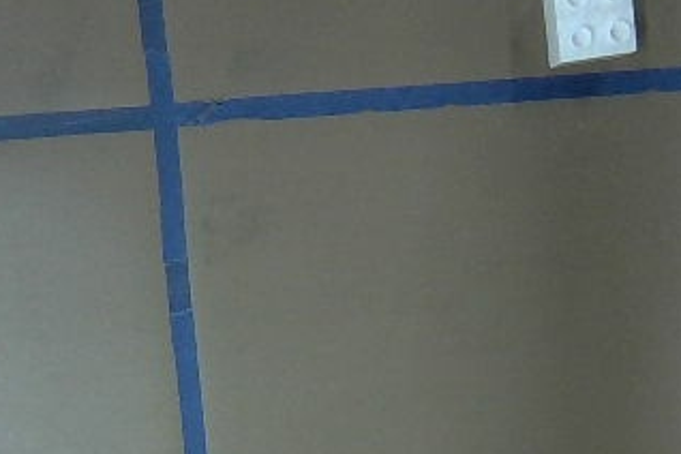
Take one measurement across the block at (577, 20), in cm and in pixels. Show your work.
Physical size ≈ 3.5 cm
Endpoints: (546, 24), (633, 13)
Apparent size = √((633 − 546)² + (24 − 13)²) = 88 px
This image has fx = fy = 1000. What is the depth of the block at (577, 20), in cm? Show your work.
Depth = focal length × physical size ÷ apparent size = 1000 × 3.5 ÷ 88 = 39.8 cm
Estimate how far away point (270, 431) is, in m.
0.453
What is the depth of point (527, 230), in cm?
44.0
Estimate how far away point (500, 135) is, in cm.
43.2
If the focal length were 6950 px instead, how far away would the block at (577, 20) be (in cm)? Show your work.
Depth = focal length × physical size ÷ apparent size = 6950 × 3.5 ÷ 88 = 276.4 cm
